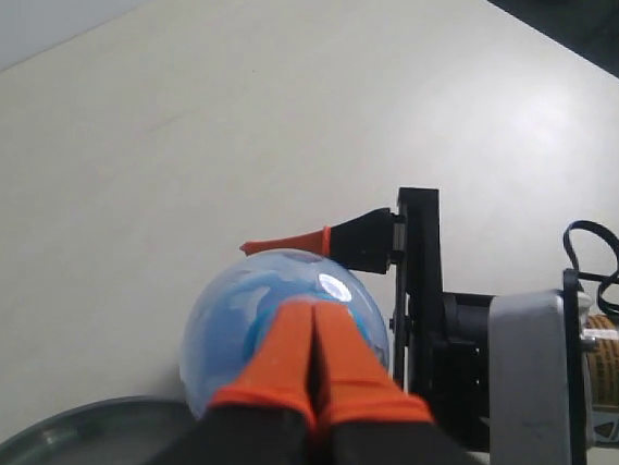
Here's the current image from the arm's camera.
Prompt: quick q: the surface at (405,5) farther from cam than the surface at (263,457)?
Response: Yes

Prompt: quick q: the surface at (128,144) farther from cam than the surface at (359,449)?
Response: Yes

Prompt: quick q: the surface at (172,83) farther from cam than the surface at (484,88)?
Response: No

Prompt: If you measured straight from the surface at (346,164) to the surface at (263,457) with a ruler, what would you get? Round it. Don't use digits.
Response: Forty-four centimetres

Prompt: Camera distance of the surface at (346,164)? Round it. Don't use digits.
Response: Forty-nine centimetres

